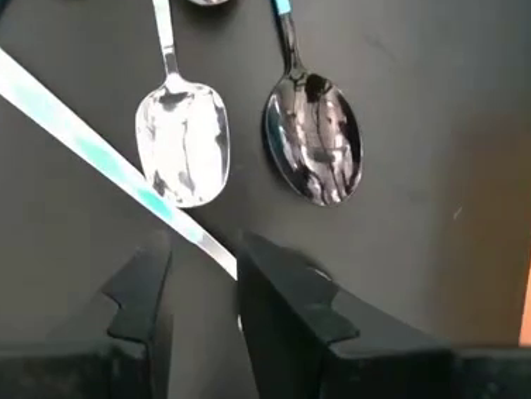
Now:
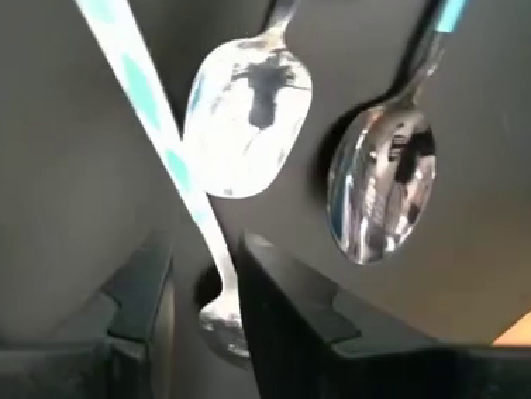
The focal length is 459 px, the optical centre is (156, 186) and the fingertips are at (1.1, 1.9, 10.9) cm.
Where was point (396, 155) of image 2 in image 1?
[305, 99]
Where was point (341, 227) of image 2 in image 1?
[306, 187]
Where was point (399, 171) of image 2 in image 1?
[315, 109]
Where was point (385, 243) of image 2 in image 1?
[338, 169]
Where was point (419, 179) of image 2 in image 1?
[333, 107]
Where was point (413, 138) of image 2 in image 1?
[308, 81]
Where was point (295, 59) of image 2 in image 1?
[192, 83]
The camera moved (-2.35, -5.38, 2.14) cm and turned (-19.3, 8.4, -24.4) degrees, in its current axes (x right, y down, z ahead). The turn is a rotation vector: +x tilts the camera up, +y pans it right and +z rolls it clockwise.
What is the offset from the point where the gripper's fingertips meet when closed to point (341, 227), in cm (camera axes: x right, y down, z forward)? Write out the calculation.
In image 1: (306, 187)
Lens distortion: small
Without the rotation = (306, 187) rotated by (19.3, -8.4, 24.4) degrees = (259, 84)
Parallax in y = 84 - 227 = -143 px
Pixels from centre = 84 - 186 = -102 px
Depth = (focal length * move down - pixels from centre * move ahead) / parallax = (459 * (-5.38) - (-102) * 2.14) / (-143) = (-2469.42 - (-218.28)) / (-143) = -2251.14 / (-143) = 15.7 cm
Right of the camera = (x - centre x) * depth / focal length = (341 - 156) * 15.7 / 459 = 6.3 cm
Down from the camera = (y - centre y) * depth / focal length = (227 - 186) * 15.7 / 459 = 1.4 cm
From the fingertips = (right, down, depth) - fingertips = (6.3, 1.4, 15.7) - (1.1, 1.9, 10.9) = (5.2, -0.5, 4.8) cm
Between the fingers? no
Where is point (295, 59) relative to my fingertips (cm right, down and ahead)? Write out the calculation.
In image 1: (192, 83)
Lens distortion: small
Without the rotation = (192, 83) rotated by (19.3, -8.4, 24.4) degrees = (207, -79)
Parallax in y = -79 - 59 = -138 px
Pixels from centre = -79 - 186 = -265 px
Depth = (focal length * move down - pixels from centre * move ahead) / parallax = (459 * (-5.38) - (-265) * 2.14) / (-138) = (-2469.42 - (-567.1)) / (-138) = -1902.32 / (-138) = 13.8 cm
Right of the camera = (x - centre x) * depth / focal length = (295 - 156) * 13.8 / 459 = 4.2 cm
Down from the camera = (y - centre y) * depth / focal length = (59 - 186) * 13.8 / 459 = -3.8 cm
From the fingertips = (right, down, depth) - fingertips = (4.2, -3.8, 13.8) - (1.1, 1.9, 10.9) = (3.1, -5.7, 2.9) cm
Between the fingers? no
